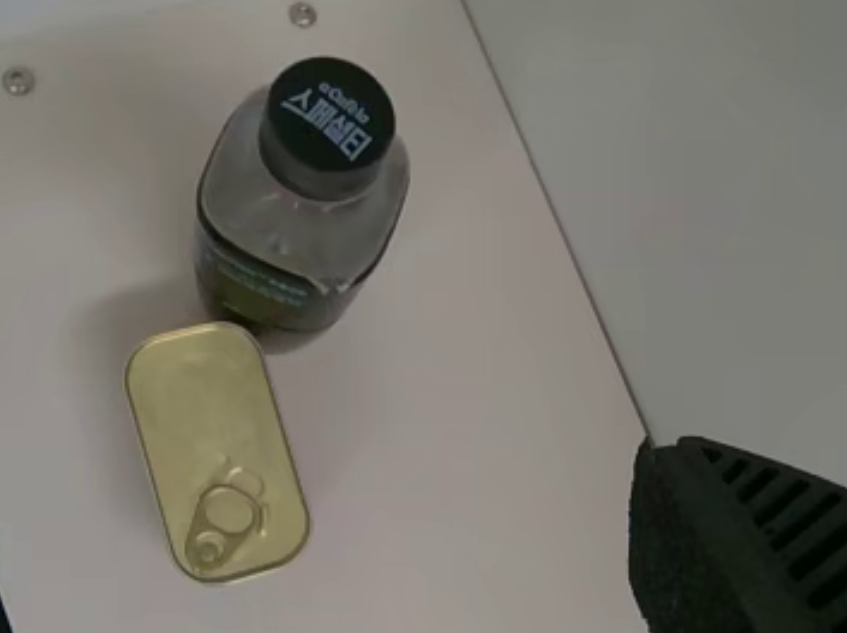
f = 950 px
Can I get the width of the can (cm)? A rough figure will do. Just the number. 5
The bottle less wide than 3 cm? True or false? false
Guess the length of the can. Give it in cm. A rough figure will do. Just the number. 10
From the bottle located at <305, 181>, how far is the can located at <197, 382> (cm)? A rough figure will do. Just the number. 12
